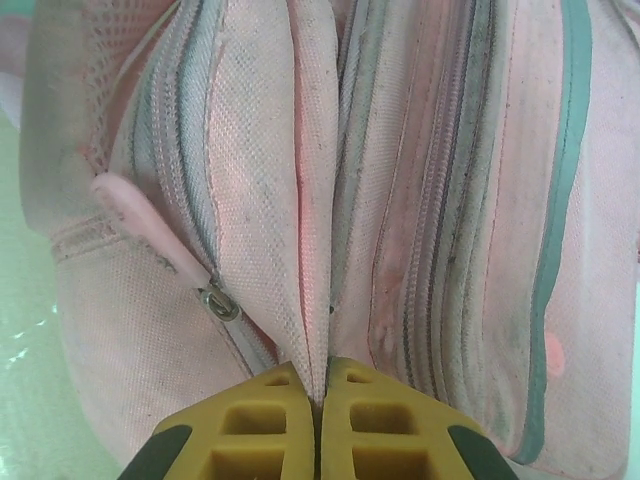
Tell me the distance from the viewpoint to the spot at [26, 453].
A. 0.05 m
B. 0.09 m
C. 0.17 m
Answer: C
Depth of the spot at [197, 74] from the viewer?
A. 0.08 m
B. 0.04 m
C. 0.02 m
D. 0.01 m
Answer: A
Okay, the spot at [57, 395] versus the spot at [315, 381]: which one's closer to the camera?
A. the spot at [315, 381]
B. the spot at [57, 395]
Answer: A
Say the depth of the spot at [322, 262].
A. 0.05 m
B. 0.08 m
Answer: B
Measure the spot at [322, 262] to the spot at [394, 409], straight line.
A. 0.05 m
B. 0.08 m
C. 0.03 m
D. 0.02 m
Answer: C
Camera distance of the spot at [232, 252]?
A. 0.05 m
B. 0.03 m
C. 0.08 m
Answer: C
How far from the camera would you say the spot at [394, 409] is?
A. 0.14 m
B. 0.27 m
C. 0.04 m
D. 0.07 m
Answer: D
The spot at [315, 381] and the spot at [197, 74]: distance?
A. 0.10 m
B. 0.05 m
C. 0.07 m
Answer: C
